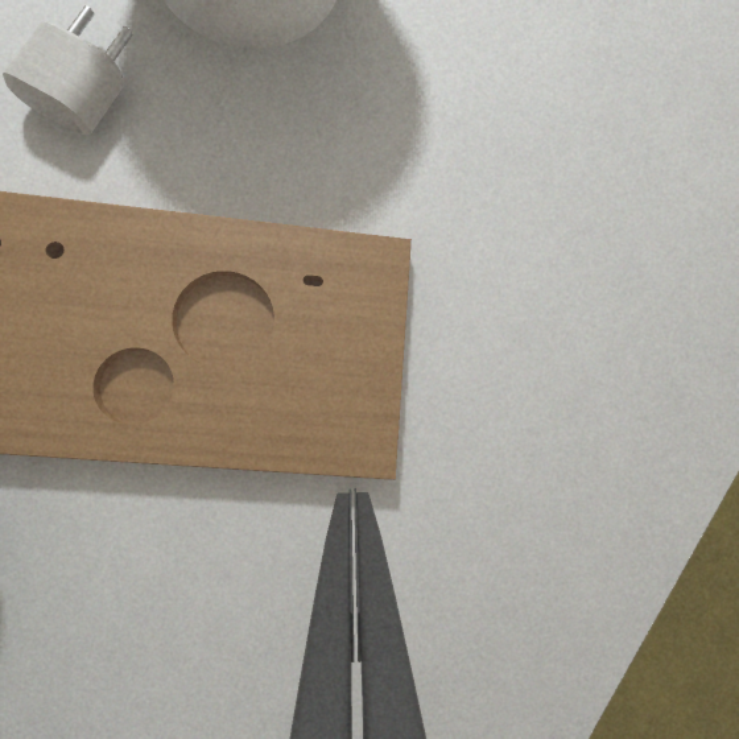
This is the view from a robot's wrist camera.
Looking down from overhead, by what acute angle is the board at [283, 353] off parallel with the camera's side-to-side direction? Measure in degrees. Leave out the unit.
4
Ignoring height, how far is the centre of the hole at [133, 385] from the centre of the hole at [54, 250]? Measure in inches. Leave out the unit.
2.6
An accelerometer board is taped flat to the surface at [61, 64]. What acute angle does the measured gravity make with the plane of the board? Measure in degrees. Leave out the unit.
90
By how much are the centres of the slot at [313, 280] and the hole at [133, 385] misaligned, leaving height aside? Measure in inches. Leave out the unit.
3.4
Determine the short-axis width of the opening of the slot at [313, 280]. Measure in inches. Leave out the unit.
0.2
